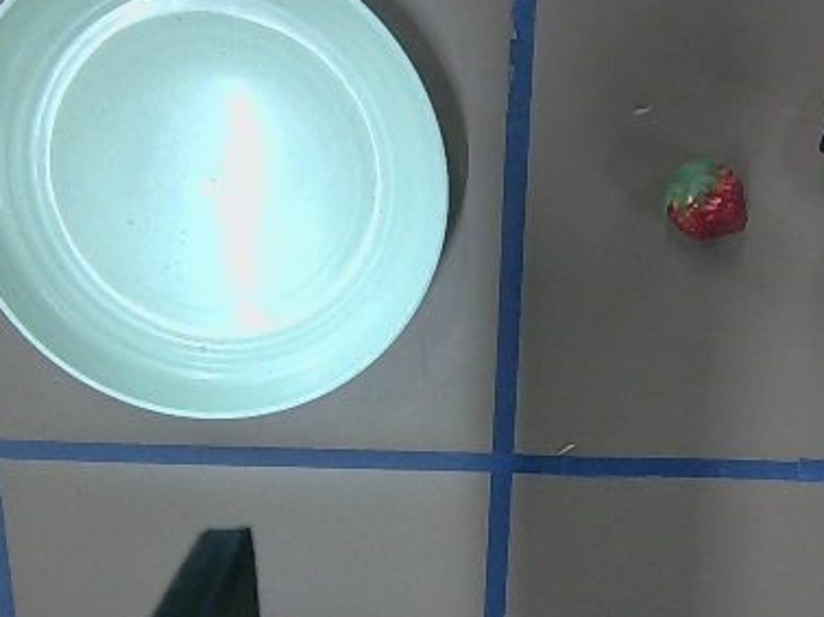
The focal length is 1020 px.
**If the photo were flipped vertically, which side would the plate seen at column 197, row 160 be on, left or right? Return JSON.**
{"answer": "left"}

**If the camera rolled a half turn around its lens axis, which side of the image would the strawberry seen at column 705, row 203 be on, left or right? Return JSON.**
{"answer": "left"}

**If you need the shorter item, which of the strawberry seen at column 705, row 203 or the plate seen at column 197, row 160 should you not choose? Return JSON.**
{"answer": "the plate"}

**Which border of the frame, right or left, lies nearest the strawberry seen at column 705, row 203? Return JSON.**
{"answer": "right"}

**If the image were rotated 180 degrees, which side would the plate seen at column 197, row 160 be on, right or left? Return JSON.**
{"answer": "right"}

